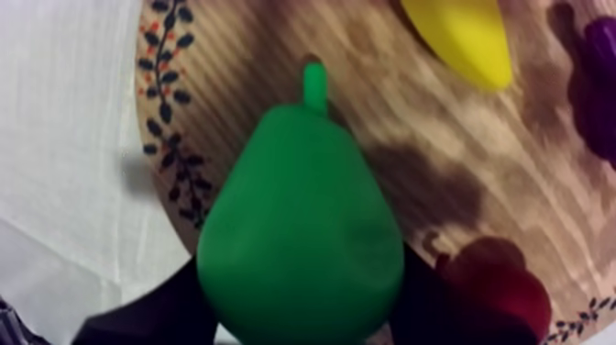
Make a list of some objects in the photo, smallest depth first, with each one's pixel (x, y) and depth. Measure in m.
- yellow toy banana: [469, 36], 0.094 m
- round wooden board: [457, 164], 0.137 m

